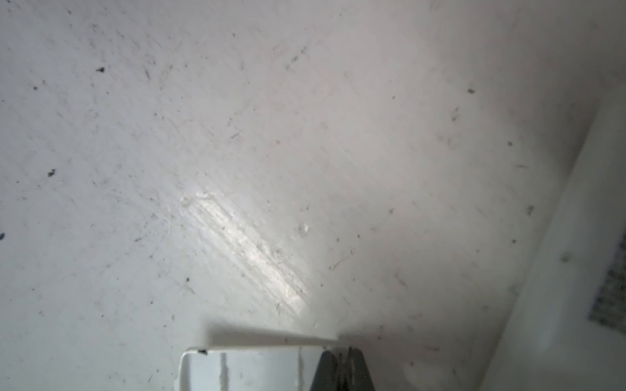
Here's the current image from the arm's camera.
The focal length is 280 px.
The surface at 65,198 further away than the surface at 237,5?
[a] No
[b] Yes

[b]

Give the depth of the surface at 594,59 relative to the camera.
[a] 3.8 cm
[b] 7.2 cm

[b]

Is distance camera to the surface at 184,68 smaller than 5 cm?
[a] No
[b] Yes

[a]

